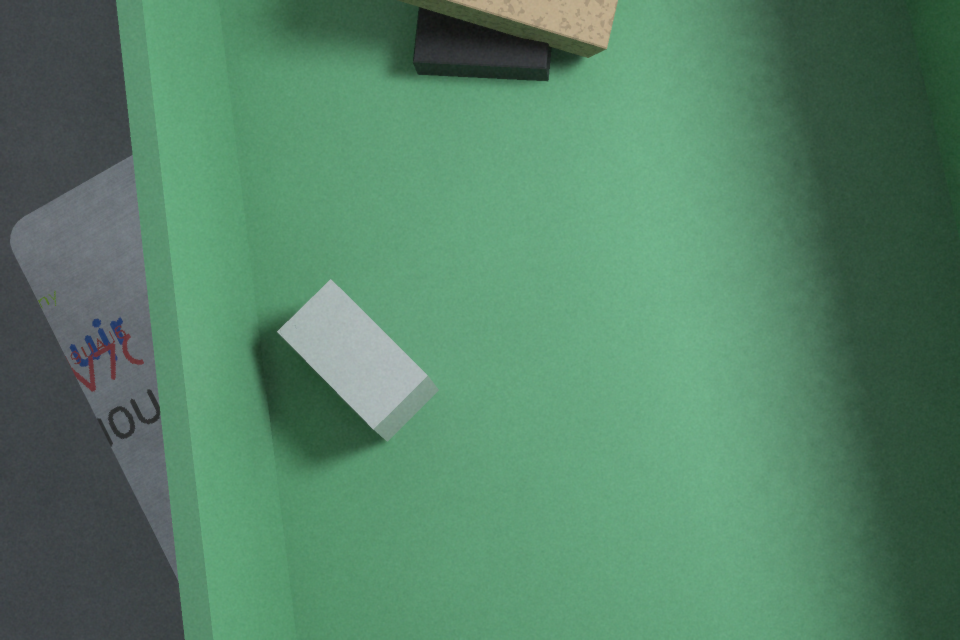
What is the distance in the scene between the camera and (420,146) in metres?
0.93

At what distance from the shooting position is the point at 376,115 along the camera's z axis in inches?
36.67

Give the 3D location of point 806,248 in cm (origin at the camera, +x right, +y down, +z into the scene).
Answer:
(17.3, -3.8, 88.9)

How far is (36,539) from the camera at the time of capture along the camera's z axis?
2.966 ft

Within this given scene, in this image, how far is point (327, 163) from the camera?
92.9cm

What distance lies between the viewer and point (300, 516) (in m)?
0.89

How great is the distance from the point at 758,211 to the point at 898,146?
0.269 feet

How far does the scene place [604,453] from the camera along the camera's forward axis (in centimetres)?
87.7

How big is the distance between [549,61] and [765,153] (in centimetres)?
12.8

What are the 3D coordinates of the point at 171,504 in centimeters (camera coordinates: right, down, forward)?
(-13.3, 8.0, 72.6)

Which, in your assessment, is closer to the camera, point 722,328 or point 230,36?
point 722,328

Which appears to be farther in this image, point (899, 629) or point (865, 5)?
point (865, 5)

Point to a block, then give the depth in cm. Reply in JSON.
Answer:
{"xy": [358, 360], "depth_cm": 85.8}

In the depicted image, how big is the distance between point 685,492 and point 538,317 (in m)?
0.12

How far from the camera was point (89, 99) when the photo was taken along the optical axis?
0.96m

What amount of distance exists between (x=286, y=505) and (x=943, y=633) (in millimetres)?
343

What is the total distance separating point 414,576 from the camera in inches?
34.43
